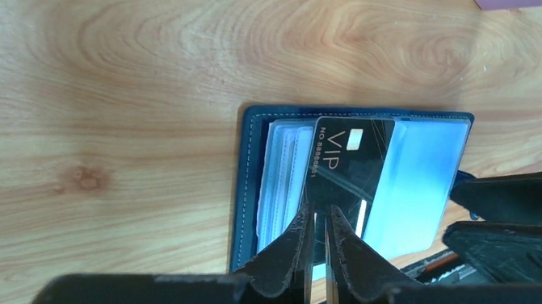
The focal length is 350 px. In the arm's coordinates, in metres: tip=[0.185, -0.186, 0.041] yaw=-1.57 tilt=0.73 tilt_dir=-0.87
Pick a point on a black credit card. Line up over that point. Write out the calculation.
Black credit card: at (354, 168)
Spot straight below the gripper: (292, 191)
Error right in the picture ≈ 0.037 m
Error up in the picture ≈ 0.002 m
Picture right, in the arm's axes = (cos(yaw), sin(yaw)) = (cos(-1.57), sin(-1.57)) = (0.001, -1.000)
Picture up, in the arm's axes = (-sin(yaw), cos(yaw)) = (1.000, 0.001)
Move = error right × picture right + error up × picture up = 0.037 × (0.001, -1.000) + 0.002 × (1.000, 0.001) = (0.002, -0.037) m
New position = tip + move = (0.185, -0.186) + (0.002, -0.037) = (0.187, -0.223) m
Distance to move = √(0.002² + (-0.037)²) = 0.037 m
Lined up to begin with (within 0.02 m)? 0.037 ≥ 0.02, so no
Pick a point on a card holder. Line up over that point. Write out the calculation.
Card holder: at (418, 185)
Spot straight below the gripper: (292, 191)
Error right in the picture ≈ 0.088 m
Error up in the picture ≈ -0.021 m
Picture right, in the arm's axes = (cos(yaw), sin(yaw)) = (cos(-1.57), sin(-1.57)) = (0.001, -1.000)
Picture up, in the arm's axes = (-sin(yaw), cos(yaw)) = (1.000, 0.001)
Move = error right × picture right + error up × picture up = 0.088 × (0.001, -1.000) + (-0.021) × (1.000, 0.001) = (-0.021, -0.088) m
New position = tip + move = (0.185, -0.186) + (-0.021, -0.088) = (0.164, -0.274) m
Distance to move = √((-0.021)² + (-0.088)²) = 0.090 m
Lined up to begin with (within 0.02 m)? 0.090 ≥ 0.02, so no
